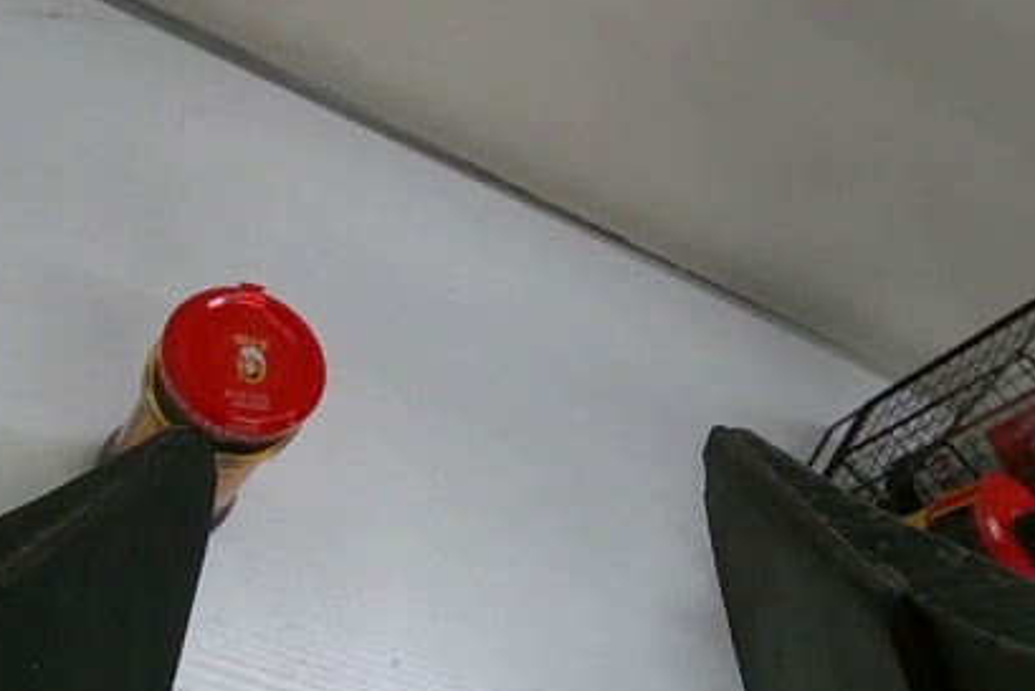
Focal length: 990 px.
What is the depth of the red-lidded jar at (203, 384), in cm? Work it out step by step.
True span ~ 5.9 cm
Edge pixels: (153, 354), (290, 436)
Span in pixels = sqrt((290 - 153)**2 + (436 - 354)**2) = 160 px
Depth = focal length * true span / span in pixels = 990 * 5.9 / 160 = 36.5 cm
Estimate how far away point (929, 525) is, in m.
0.538
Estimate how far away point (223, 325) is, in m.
0.381
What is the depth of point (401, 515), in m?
0.540
